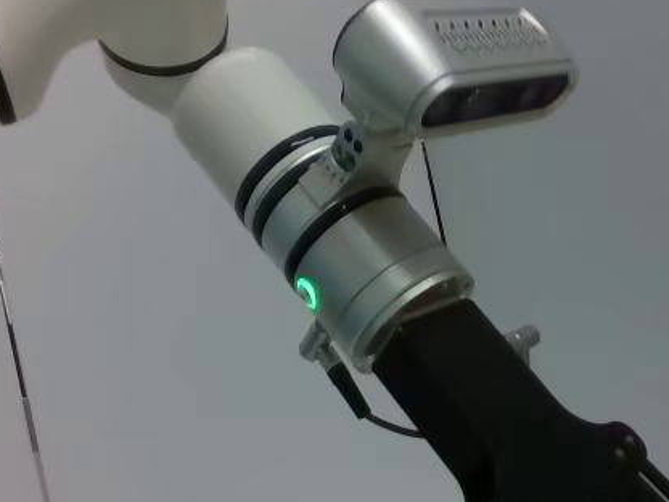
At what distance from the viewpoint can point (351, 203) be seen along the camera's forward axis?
36.3 cm

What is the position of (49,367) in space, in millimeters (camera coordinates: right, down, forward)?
(-231, 95, 815)

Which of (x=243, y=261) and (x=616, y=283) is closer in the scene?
(x=616, y=283)

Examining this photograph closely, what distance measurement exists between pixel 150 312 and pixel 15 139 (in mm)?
177

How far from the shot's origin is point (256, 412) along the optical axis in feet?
2.837

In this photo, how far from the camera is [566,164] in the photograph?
0.773m

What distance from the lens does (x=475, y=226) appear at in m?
0.899

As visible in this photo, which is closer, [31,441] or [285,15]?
[31,441]

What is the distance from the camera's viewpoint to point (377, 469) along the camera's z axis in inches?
35.25

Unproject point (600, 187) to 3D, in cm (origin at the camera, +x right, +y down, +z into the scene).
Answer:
(20.6, -4.9, 74.3)

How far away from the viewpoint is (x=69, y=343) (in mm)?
822

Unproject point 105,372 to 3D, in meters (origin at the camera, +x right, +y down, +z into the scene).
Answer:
(-0.190, 0.102, 0.828)

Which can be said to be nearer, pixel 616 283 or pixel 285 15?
pixel 616 283

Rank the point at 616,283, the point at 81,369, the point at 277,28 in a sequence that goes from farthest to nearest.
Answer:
the point at 277,28 → the point at 81,369 → the point at 616,283

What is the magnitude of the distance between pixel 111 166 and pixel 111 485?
0.875 ft

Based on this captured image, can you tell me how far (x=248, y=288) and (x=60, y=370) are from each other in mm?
170

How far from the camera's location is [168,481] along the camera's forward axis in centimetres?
83.3

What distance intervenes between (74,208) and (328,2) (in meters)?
0.307

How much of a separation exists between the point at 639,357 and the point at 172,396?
1.281 ft

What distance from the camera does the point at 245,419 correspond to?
33.89 inches

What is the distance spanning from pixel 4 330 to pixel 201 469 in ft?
0.646

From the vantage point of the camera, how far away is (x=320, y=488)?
87.6cm

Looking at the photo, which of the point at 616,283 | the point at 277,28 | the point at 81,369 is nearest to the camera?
the point at 616,283
